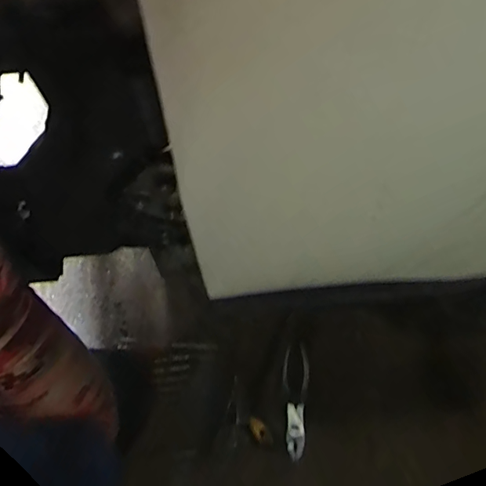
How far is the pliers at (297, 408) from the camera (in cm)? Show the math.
Edge pixels: (295, 344), (295, 461)
True size across the view: about 20.6 cm
Apparent size = 461 - 344 = 117 px
Focal length: about 440 px
Depth = focal length * true size / apparent size = 440 * 20.6 / 117 = 77.5 cm
